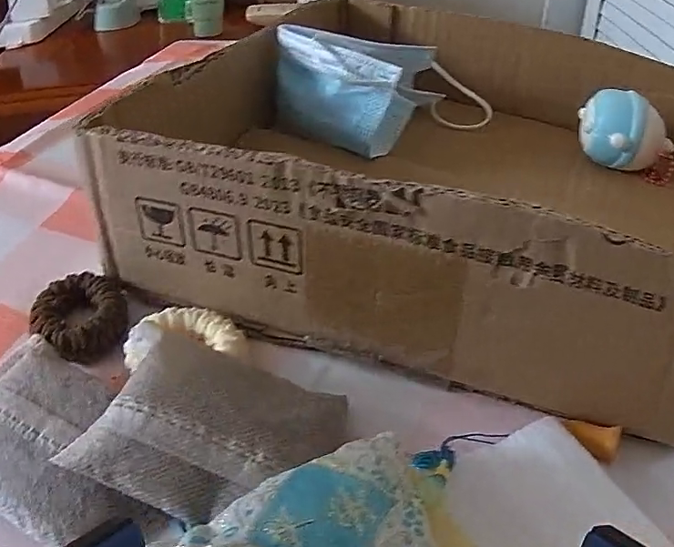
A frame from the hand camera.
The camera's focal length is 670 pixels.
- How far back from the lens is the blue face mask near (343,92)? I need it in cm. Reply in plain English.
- From the viewpoint of this photo, the blue face mask near (343,92) is 33.4 cm away.
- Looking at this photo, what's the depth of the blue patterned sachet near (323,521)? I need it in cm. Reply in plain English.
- From the viewpoint of this photo, the blue patterned sachet near (323,521) is 15.6 cm away.
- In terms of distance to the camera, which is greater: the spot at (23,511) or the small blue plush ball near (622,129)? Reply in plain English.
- Out of the spot at (23,511) and the small blue plush ball near (622,129), the one further from the camera is the small blue plush ball near (622,129).
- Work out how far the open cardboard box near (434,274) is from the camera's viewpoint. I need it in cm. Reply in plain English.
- The estimated depth of the open cardboard box near (434,274) from the camera is 21.7 cm.
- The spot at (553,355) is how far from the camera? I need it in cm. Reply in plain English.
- The spot at (553,355) is at a depth of 21.6 cm.
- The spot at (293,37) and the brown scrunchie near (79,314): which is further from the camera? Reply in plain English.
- Looking at the spot at (293,37) and the brown scrunchie near (79,314), the one further back is the spot at (293,37).
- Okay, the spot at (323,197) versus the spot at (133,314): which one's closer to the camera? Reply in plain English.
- In this photo, of the spot at (323,197) and the spot at (133,314), the one closer to the camera is the spot at (323,197).
